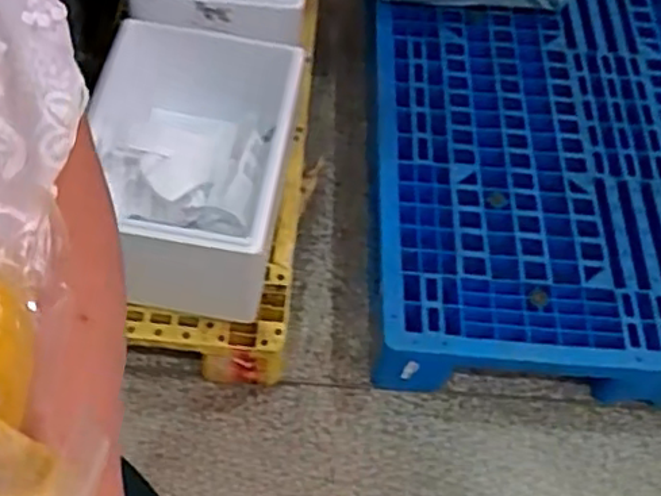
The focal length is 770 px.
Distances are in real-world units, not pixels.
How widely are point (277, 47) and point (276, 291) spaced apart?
407 millimetres

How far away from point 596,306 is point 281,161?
609 mm

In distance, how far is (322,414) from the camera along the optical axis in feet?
4.48

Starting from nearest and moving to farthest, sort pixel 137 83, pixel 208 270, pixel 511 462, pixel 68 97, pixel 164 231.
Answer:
1. pixel 68 97
2. pixel 164 231
3. pixel 511 462
4. pixel 137 83
5. pixel 208 270

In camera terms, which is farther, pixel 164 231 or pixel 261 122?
pixel 261 122

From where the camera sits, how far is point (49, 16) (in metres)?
0.27

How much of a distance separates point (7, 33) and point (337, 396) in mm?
1178

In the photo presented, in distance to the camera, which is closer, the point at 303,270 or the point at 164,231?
the point at 164,231

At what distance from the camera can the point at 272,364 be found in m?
1.29

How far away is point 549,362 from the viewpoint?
132.5 centimetres

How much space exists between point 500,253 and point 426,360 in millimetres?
262

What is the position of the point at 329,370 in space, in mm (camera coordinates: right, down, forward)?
(-4, 231, 1411)

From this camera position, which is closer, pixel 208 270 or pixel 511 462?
pixel 511 462

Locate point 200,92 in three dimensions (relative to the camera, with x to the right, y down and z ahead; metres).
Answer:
(-0.242, -0.281, 1.446)

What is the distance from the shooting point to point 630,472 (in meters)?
1.37

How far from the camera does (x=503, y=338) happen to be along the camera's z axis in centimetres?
132.8

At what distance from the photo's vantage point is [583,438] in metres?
1.39

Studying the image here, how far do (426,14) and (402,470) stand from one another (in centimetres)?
96.8

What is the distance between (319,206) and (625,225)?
0.59 m

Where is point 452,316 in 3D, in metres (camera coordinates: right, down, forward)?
(0.208, 0.123, 1.338)

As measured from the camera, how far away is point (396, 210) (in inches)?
58.96

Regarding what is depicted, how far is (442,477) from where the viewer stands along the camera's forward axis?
1328 mm

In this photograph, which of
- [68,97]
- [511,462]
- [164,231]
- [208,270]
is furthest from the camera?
[208,270]
